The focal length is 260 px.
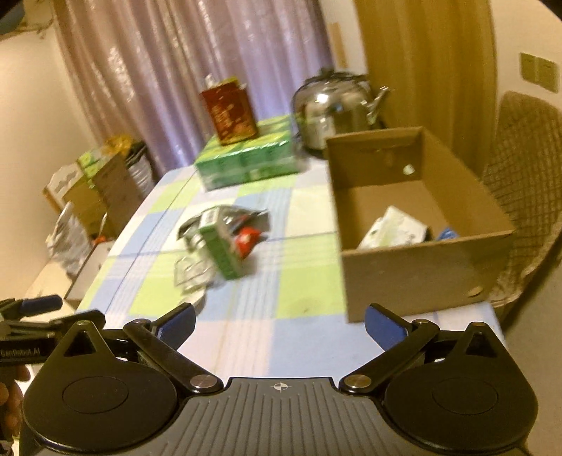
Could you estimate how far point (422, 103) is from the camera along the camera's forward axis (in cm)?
66.6

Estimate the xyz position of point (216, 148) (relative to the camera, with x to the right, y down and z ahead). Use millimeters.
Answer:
(-174, -258, 677)

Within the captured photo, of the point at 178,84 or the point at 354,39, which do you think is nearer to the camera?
the point at 354,39

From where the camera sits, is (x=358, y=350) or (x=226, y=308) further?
(x=226, y=308)

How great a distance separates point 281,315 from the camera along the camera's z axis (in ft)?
1.20

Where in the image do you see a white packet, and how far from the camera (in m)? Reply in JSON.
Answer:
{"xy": [393, 228], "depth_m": 0.365}

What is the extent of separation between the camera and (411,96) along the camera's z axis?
0.66 metres

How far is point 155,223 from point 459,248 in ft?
2.21

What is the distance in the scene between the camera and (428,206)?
455 millimetres

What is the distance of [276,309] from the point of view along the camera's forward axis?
1.227 ft

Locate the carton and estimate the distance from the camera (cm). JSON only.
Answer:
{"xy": [220, 249], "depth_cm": 39.5}

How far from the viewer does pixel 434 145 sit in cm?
40.4

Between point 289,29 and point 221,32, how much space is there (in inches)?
15.87

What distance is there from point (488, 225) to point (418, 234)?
11.7cm

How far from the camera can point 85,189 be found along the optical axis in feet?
3.49

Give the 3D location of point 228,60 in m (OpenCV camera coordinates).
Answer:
(-0.310, -1.093, 1.278)

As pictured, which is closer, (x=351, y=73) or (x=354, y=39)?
(x=351, y=73)

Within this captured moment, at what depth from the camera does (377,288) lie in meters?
0.27

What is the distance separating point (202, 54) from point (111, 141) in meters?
0.87
